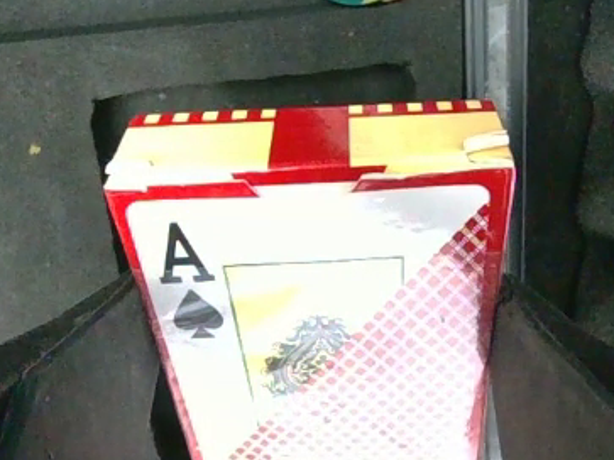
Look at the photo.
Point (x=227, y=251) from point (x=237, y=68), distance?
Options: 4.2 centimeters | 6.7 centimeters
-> 4.2 centimeters
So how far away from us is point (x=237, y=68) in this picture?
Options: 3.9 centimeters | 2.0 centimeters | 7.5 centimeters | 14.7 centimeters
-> 14.7 centimeters
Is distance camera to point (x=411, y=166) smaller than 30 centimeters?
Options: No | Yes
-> Yes
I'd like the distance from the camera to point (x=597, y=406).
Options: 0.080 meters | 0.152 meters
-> 0.080 meters
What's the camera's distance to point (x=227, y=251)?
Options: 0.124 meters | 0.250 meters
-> 0.124 meters
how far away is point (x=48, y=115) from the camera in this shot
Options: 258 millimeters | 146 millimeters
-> 146 millimeters
